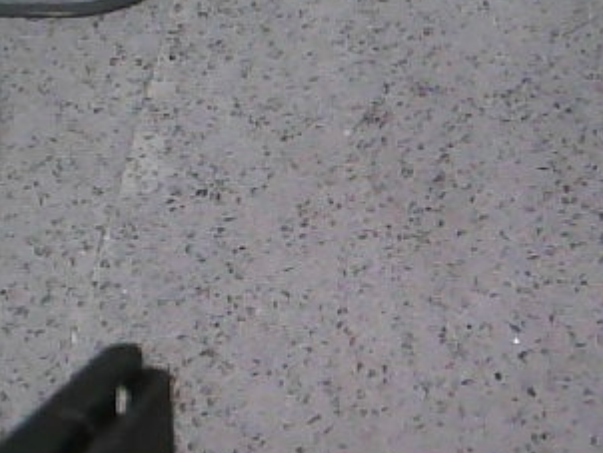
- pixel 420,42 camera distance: 358 mm
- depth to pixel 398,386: 284 mm
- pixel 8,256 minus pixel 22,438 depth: 233 mm
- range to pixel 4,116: 363 mm
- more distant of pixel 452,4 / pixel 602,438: Pixel 452,4
